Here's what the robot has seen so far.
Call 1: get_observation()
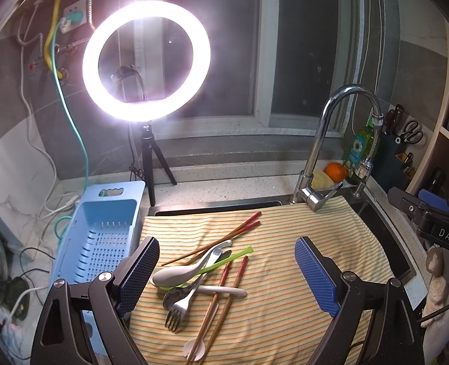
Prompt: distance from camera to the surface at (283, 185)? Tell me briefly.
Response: About 556 millimetres.

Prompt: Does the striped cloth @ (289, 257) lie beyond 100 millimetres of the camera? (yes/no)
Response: yes

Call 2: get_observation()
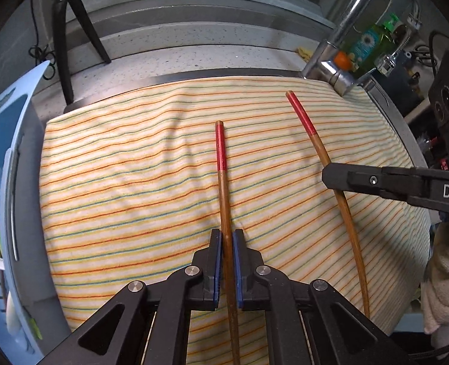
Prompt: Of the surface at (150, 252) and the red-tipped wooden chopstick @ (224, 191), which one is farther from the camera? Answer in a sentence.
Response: It's the red-tipped wooden chopstick @ (224, 191).

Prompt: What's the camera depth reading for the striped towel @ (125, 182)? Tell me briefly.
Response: Somewhere near 121 millimetres.

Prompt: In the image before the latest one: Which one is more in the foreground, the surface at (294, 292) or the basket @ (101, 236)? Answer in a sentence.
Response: The surface at (294, 292) is nearer.

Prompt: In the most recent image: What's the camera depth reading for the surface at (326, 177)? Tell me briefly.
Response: 116 millimetres.

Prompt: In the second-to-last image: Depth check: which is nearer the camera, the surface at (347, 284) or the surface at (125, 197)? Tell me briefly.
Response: Closer: the surface at (347, 284)

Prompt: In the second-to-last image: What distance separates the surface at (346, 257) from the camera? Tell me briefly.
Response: Around 305 millimetres.

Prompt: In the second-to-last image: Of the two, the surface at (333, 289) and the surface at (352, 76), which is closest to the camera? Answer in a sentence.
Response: The closer one is the surface at (333, 289).

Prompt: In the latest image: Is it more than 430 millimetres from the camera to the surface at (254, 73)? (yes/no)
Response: no

